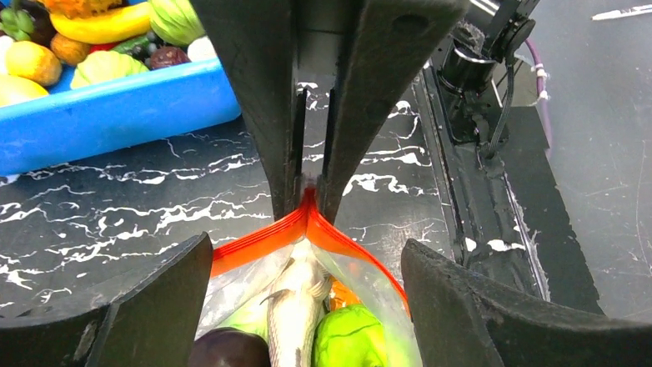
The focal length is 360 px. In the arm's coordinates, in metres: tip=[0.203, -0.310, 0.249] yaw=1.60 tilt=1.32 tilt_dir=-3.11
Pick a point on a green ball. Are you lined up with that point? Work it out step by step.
Green ball: pixel (348, 342)
Spot straight below the gripper: (309, 289)
Error right in the picture ≈ 0.022 m
Error up in the picture ≈ -0.030 m
Picture right, in the arm's axes = (cos(yaw), sin(yaw)) = (cos(1.60), sin(1.60)) = (-0.029, 1.000)
Picture up, in the arm's axes = (-sin(yaw), cos(yaw)) = (-1.000, -0.029)
Move = error right × picture right + error up × picture up = 0.022 × (-0.029, 1.000) + (-0.030) × (-1.000, -0.029) = (0.029, 0.023) m
Goal = tip + move = (0.203, -0.310) + (0.029, 0.023) = (0.232, -0.287) m
Length of the move = √(0.029² + 0.023²) = 0.037 m
Lined up (within 0.02 m)? 0.037 ≥ 0.02, so no
